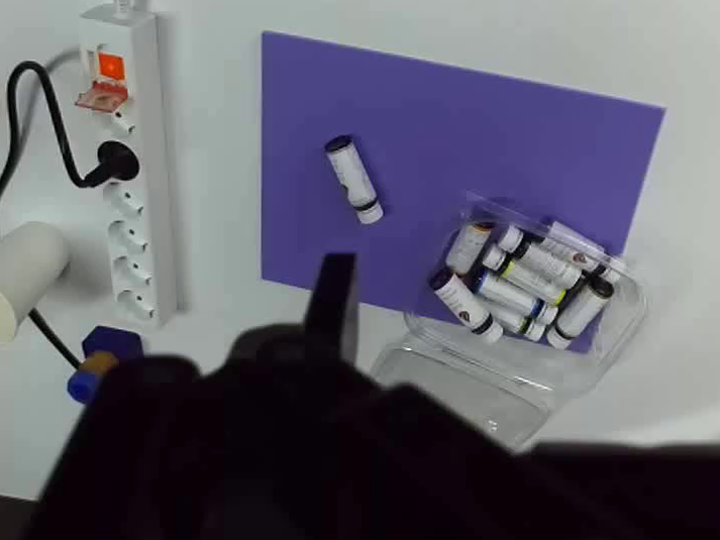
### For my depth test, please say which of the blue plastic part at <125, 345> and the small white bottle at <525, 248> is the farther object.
My answer is the blue plastic part.

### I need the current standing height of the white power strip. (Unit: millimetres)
I'd say 39 mm.

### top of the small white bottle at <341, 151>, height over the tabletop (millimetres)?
It reaches 27 mm.

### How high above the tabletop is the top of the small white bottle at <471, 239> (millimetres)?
It reaches 37 mm.

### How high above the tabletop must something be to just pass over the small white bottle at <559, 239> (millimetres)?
It reaches 35 mm.

